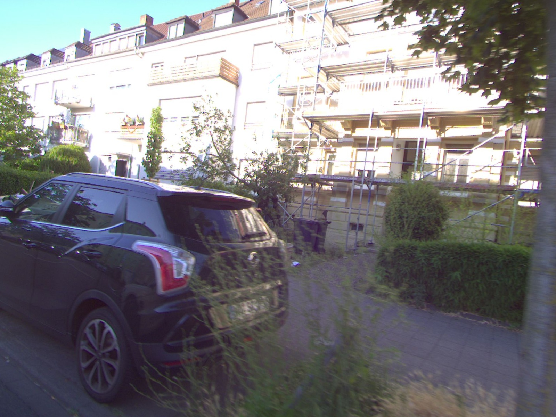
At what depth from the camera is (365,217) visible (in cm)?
1255

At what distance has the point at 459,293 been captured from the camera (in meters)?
5.56

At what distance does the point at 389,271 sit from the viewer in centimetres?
625

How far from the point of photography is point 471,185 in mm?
9692

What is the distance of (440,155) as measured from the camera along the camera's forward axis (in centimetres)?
1138

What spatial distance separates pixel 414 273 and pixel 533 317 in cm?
182

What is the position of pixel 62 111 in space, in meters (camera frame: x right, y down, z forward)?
(-18.06, -7.84, 30.12)

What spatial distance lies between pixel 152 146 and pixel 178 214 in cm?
1409

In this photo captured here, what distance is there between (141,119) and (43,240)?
2249cm

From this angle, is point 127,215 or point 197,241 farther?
point 127,215

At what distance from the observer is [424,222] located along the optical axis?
7170 millimetres

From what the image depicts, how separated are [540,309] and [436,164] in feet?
19.9

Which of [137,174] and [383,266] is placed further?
[137,174]

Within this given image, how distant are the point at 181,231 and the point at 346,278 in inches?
226

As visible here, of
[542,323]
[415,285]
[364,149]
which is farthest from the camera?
[364,149]

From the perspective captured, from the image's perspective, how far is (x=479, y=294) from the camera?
17.6 feet

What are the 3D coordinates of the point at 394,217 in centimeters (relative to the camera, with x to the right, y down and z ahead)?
(231, 17, 668)

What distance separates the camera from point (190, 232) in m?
2.52

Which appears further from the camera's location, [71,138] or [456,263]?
[71,138]

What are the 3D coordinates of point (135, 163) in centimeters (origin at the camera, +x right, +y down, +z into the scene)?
(-949, -286, 2369)

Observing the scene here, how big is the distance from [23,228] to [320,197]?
1314 cm

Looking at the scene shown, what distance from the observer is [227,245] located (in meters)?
2.53

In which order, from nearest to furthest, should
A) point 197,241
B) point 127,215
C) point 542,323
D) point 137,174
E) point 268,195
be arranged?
point 197,241, point 127,215, point 542,323, point 268,195, point 137,174
